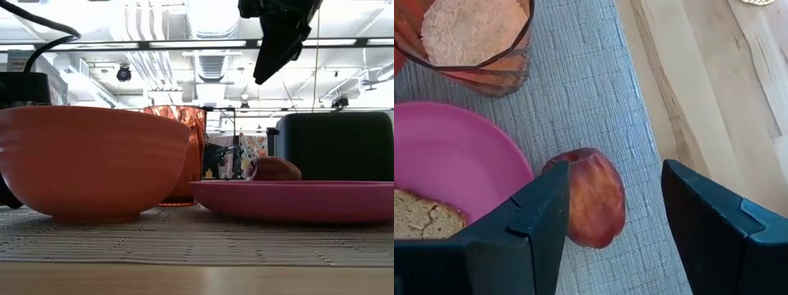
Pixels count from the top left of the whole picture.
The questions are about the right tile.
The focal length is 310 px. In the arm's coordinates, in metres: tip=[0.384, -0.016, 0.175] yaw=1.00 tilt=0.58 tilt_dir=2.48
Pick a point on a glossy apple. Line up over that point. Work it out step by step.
Glossy apple: pixel (594, 195)
Going straight down, the gripper lands at: (598, 188)
Gap right in the picture ≈ -0.003 m
Gap up in the picture ≈ -0.006 m
Picture right, in the arm's axes = (cos(yaw), sin(yaw)) = (cos(1.00), sin(1.00)) = (0.540, 0.841)
Picture up, in the arm's axes = (-sin(yaw), cos(yaw)) = (-0.841, 0.540)
Move = gap right × picture right + gap up × picture up = -0.003 × (0.540, 0.841) + (-0.006) × (-0.841, 0.540) = (0.003, -0.006) m
New position = tip + move = (0.384, -0.016) + (0.003, -0.006) = (0.387, -0.022) m
Length of the move = √(0.003² + (-0.006)²) = 0.007 m
Lined up already (within 0.02 m)? 0.007 < 0.02, so yes
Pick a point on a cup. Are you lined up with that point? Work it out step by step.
Cup: pixel (475, 26)
Going straight down, the gripper lands at: (598, 188)
Gap right in the picture ≈ -0.090 m
Gap up in the picture ≈ 0.110 m
Picture right, in the arm's axes = (cos(yaw), sin(yaw)) = (cos(1.00), sin(1.00)) = (0.540, 0.841)
Picture up, in the arm's axes = (-sin(yaw), cos(yaw)) = (-0.841, 0.540)
Move = gap right × picture right + gap up × picture up = -0.090 × (0.540, 0.841) + 0.110 × (-0.841, 0.540) = (-0.141, -0.016) m
New position = tip + move = (0.384, -0.016) + (-0.141, -0.016) = (0.243, -0.032) m
Length of the move = √((-0.141)² + (-0.016)²) = 0.142 m
Lined up (within 0.02 m)? 0.142 ≥ 0.02, so no
